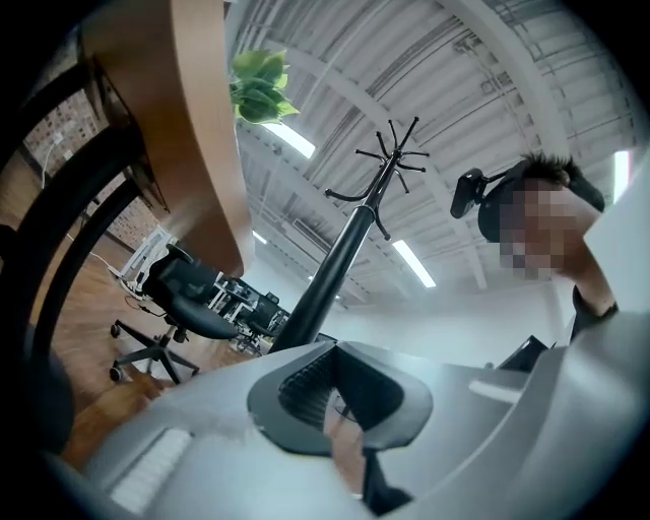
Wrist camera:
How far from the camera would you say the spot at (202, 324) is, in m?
0.580 meters.
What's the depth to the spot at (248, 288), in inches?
186.6 inches.
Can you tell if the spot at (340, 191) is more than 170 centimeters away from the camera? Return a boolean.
True
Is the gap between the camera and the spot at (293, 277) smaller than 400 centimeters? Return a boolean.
False
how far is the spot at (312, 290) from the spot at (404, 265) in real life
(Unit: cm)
347.6 centimeters.
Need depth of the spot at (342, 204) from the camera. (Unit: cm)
273.8 centimeters.
